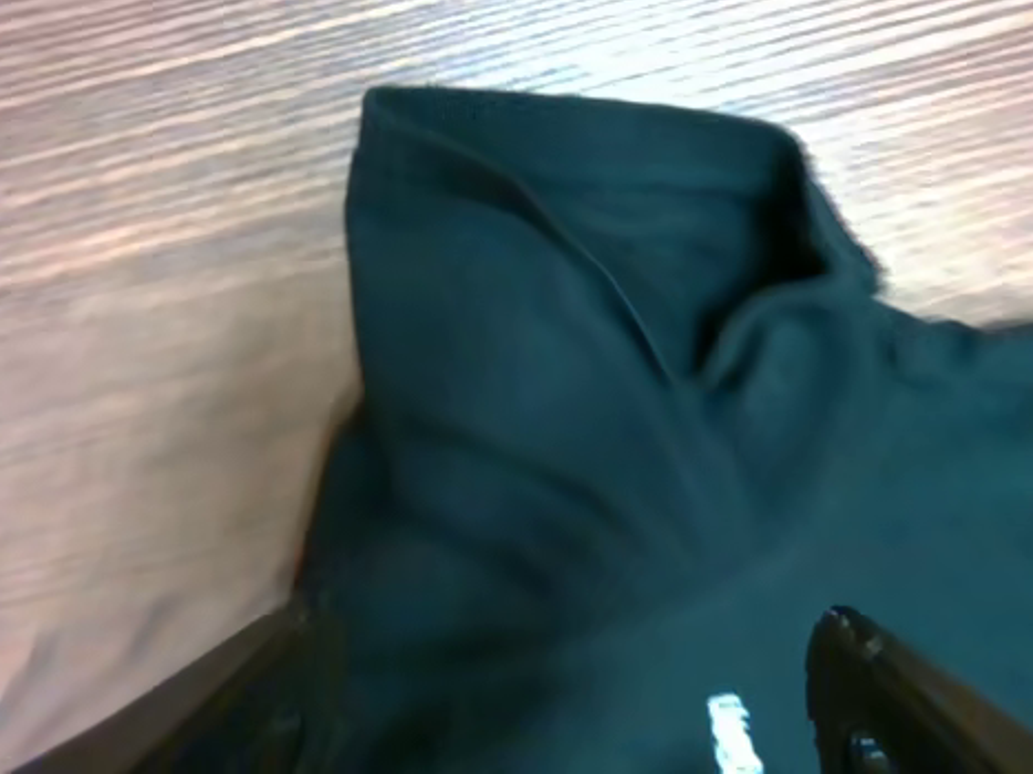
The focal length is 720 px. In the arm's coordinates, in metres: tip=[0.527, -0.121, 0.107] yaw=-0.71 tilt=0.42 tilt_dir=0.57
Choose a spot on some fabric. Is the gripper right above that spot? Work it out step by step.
Fabric: pixel (673, 452)
Going straight down, the gripper lands at: (529, 480)
Offset right in the picture ≈ 0.040 m
Offset up in the picture ≈ 0.007 m
Picture right, in the arm's axes = (cos(yaw), sin(yaw)) = (cos(-0.71), sin(-0.71)) = (0.758, -0.652)
Picture up, in the arm's axes = (-sin(yaw), cos(yaw)) = (0.652, 0.758)
Move = offset right · picture right + offset up · picture up = 0.040 · (0.758, -0.652) + 0.007 · (0.652, 0.758) = (0.035, -0.021) m
Target = tip + move = (0.527, -0.121) + (0.035, -0.021) = (0.562, -0.142) m
Distance to move = √(0.035² + (-0.021)²) = 0.041 m
Lined up (within 0.02 m)? 0.041 ≥ 0.02, so no
